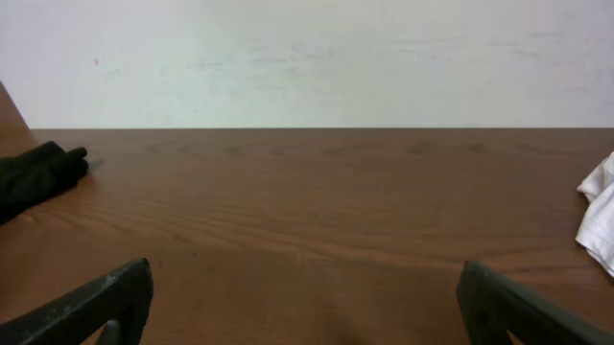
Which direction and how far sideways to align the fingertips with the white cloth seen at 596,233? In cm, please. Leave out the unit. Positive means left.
-27.2
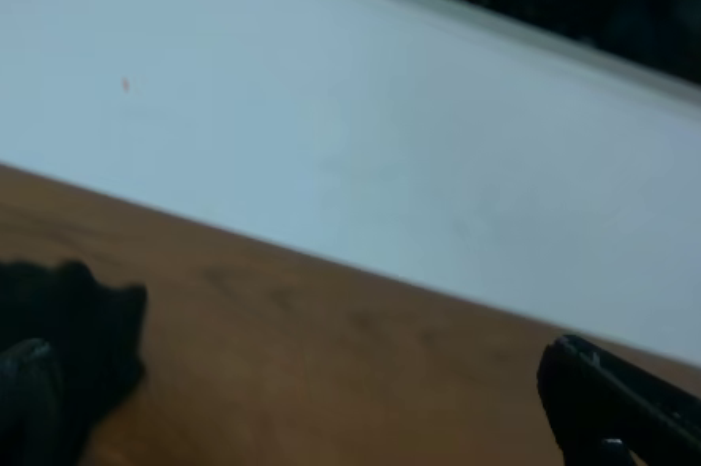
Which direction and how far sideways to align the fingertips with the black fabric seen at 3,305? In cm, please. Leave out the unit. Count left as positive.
+26.2
